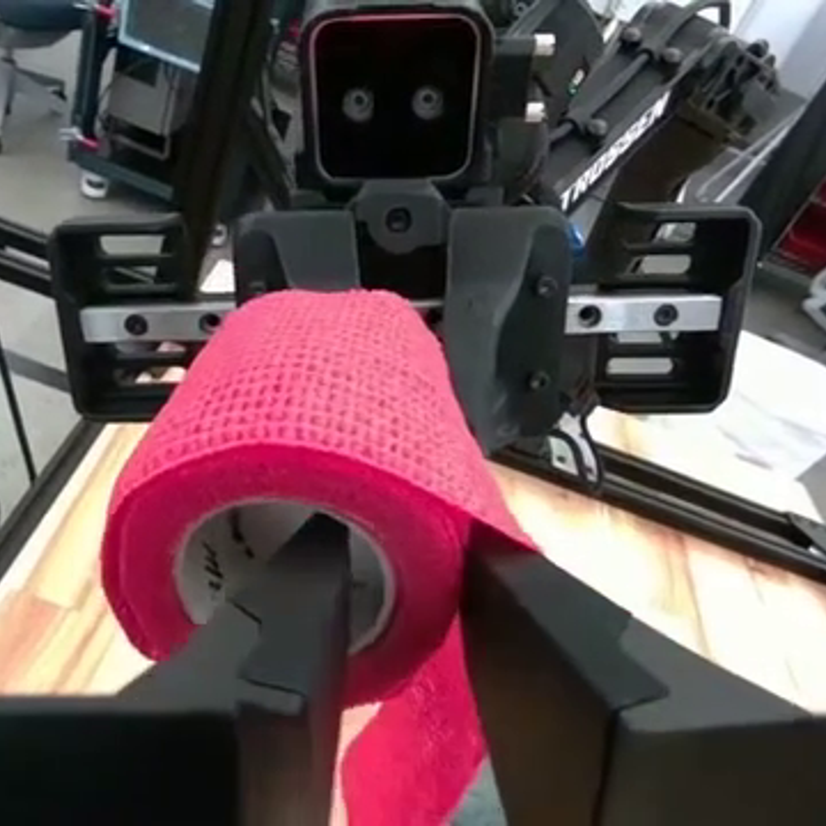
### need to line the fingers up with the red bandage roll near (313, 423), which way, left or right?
Left.

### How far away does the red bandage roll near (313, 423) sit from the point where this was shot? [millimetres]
Roughly 91 millimetres.

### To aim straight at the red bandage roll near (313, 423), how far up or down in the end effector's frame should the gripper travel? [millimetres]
Up: 23 millimetres.

